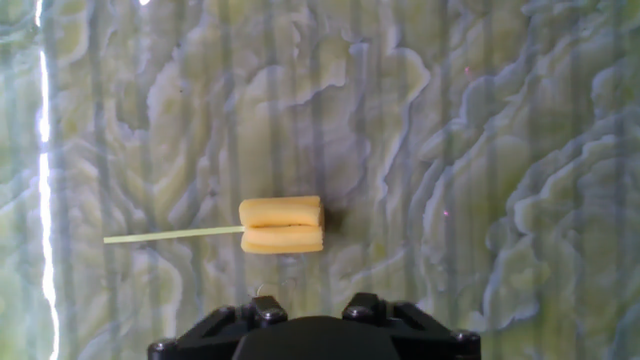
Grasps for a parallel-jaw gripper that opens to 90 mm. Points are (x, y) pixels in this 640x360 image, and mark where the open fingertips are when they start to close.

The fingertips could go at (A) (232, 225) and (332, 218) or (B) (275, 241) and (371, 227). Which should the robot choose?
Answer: A

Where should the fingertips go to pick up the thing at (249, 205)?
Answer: [[280, 184], [284, 259]]

